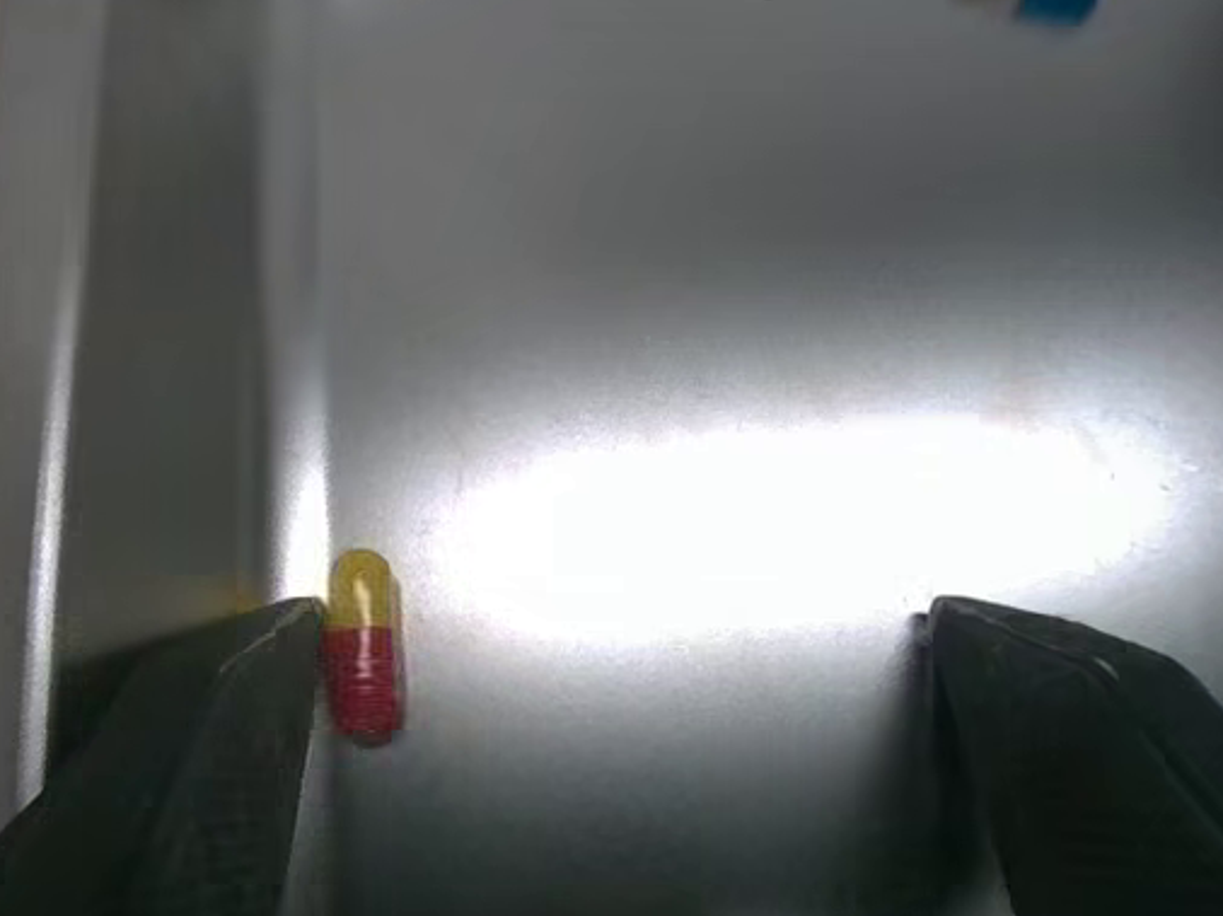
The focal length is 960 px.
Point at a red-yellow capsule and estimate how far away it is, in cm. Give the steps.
Location: (363, 644)
Edge pixels: (363, 549), (363, 743)
Span in pixels = 743 - 549 = 194 px
Actual span ≈ 2.1 cm
Distance from the camera = focal length * actual span / span in pixels = 960 * 2.1 / 194 = 10.4 cm
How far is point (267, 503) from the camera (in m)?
0.106
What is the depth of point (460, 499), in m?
0.107
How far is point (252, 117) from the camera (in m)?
0.118
